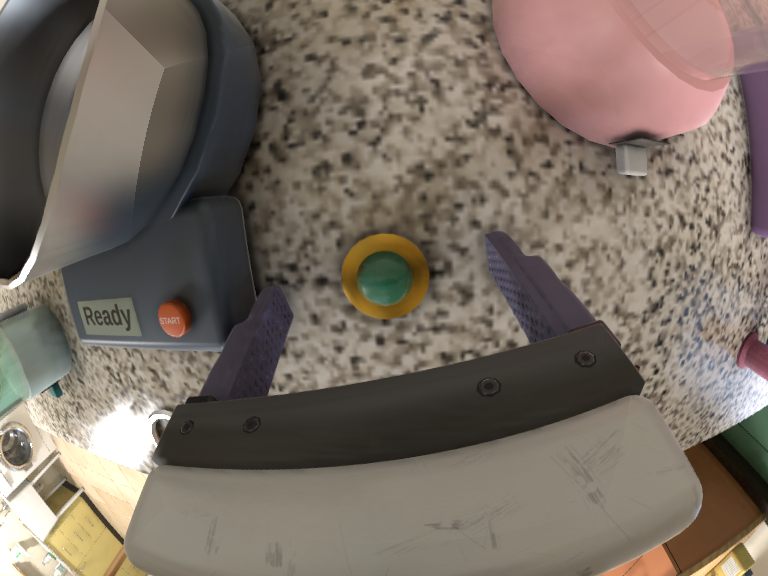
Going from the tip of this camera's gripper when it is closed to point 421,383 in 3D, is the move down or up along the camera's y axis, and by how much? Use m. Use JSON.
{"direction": "down", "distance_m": 0.024}

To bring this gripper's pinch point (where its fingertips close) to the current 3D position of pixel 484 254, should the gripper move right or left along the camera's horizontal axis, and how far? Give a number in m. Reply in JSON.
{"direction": "right", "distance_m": 0.052}

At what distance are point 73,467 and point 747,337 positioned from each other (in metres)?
4.134

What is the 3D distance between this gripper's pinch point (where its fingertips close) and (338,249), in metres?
0.029

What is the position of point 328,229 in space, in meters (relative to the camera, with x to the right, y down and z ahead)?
(-0.028, -0.029, 0.160)

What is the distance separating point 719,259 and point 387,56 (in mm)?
264

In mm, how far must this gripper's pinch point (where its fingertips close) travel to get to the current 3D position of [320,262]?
36

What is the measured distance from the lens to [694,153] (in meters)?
0.130

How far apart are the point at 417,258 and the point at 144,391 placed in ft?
0.773

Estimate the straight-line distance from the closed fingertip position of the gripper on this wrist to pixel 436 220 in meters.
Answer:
0.039

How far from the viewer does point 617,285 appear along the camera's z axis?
0.159m

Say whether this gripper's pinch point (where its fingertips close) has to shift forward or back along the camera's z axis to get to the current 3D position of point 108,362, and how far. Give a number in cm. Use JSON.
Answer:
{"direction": "forward", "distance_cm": 4.6}

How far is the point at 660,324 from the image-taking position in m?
0.164

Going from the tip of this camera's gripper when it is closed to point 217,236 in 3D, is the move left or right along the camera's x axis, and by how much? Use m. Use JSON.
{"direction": "left", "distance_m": 0.074}

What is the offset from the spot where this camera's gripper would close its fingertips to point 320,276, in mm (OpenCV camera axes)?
(-33, -1, 15)

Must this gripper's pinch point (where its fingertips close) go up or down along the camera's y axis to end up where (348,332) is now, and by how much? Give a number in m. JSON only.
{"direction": "down", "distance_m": 0.030}

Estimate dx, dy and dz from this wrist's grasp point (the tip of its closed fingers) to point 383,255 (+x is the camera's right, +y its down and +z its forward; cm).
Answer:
(0.0, -1.0, -0.1)

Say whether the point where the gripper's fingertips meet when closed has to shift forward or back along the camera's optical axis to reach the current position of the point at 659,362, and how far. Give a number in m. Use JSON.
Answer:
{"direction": "forward", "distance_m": 0.019}

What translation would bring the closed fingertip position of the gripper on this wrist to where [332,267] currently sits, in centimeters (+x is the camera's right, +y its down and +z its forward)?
(-2.6, -0.5, 1.3)

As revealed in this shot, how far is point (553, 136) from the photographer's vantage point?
5.49 inches
